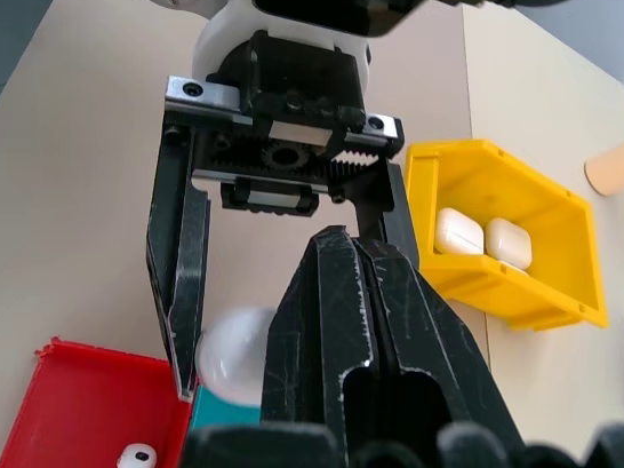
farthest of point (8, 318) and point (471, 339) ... Point (8, 318).
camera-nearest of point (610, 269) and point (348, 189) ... Point (348, 189).
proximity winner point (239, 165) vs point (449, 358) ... Point (449, 358).
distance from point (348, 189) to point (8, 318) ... 7.3in.
